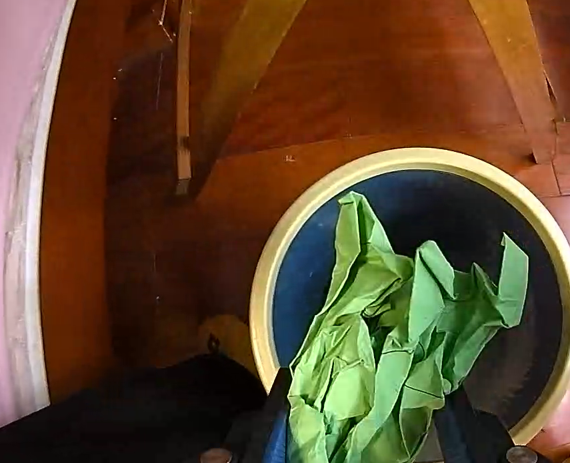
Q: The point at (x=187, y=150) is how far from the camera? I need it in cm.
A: 42.6 cm from the camera.
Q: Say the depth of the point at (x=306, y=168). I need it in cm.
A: Somewhere near 56.6 cm.
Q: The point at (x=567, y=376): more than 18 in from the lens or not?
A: nope
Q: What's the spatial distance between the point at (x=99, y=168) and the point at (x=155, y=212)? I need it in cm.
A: Around 16.6 cm, point to point.
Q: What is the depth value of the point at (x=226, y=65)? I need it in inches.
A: Approximately 11.5 in.
